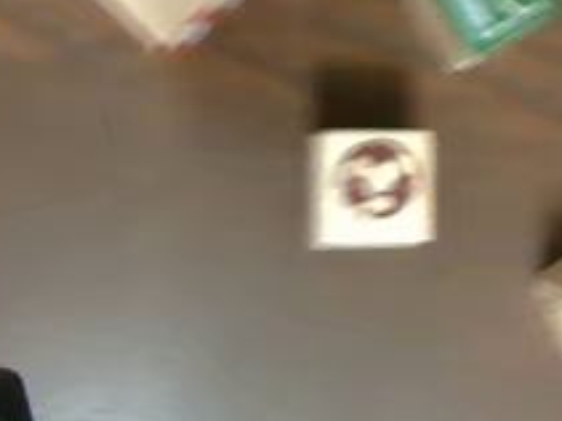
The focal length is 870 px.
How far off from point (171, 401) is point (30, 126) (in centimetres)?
8.7

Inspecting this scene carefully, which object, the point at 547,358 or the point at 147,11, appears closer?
the point at 147,11

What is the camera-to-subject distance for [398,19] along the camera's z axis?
259mm

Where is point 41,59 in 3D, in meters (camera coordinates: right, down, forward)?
(-0.066, -0.043, 0.257)

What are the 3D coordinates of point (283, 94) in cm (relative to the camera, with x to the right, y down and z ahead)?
(0.1, -3.5, 25.9)

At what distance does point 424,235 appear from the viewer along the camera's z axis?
0.764 ft

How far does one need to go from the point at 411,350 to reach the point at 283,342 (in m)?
0.038

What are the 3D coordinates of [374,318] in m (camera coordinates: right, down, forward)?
(0.029, 0.032, 0.264)

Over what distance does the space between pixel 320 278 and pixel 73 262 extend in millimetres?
70

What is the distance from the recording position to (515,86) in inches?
10.28

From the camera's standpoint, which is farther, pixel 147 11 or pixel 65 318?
pixel 65 318

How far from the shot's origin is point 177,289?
0.262 metres

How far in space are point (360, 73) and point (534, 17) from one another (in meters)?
0.056

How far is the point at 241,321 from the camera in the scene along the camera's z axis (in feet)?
0.864

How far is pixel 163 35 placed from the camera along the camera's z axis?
0.227m

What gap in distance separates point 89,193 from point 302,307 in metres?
0.069

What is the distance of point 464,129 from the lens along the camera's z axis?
261mm

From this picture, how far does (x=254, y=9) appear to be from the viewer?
257 mm

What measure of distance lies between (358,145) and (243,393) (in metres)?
0.083

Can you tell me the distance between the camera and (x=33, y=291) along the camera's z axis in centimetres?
26.1
